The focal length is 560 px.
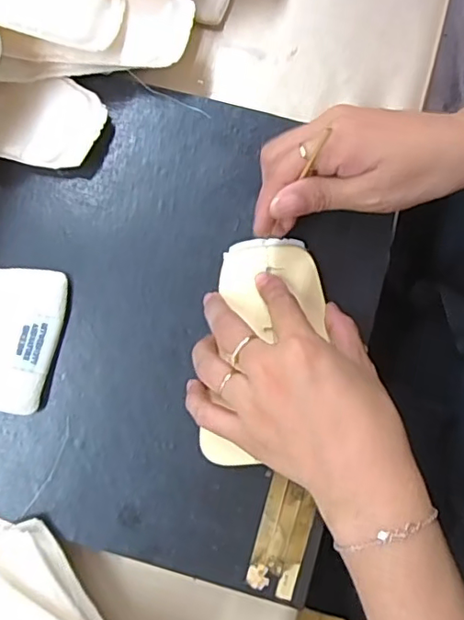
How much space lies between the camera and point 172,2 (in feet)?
1.215

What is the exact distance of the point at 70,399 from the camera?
0.378 m

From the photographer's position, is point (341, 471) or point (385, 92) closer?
point (341, 471)

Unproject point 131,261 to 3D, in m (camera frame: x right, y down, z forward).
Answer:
(-0.068, -0.035, 0.387)

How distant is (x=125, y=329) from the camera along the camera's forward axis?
38.2 cm

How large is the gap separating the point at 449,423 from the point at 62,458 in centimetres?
26.0

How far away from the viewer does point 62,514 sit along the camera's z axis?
1.222 ft

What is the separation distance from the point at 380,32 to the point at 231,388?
0.991 ft

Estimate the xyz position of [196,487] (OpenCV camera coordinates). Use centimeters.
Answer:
(-2.2, 11.0, 37.3)

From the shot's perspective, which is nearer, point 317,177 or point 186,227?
point 317,177

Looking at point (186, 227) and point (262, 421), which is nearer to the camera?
point (262, 421)

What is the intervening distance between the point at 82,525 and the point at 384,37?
1.338 ft

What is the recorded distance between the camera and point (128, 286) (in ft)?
1.265

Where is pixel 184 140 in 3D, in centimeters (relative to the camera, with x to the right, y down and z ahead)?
(-3.4, -12.1, 38.8)

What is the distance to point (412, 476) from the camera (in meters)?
0.288

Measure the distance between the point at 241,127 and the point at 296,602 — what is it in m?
0.311

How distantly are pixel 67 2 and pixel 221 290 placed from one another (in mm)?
214

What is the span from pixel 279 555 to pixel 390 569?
111mm

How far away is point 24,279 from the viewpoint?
37.3 centimetres

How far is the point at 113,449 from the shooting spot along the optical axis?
0.374 metres

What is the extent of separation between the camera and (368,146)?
0.945 feet
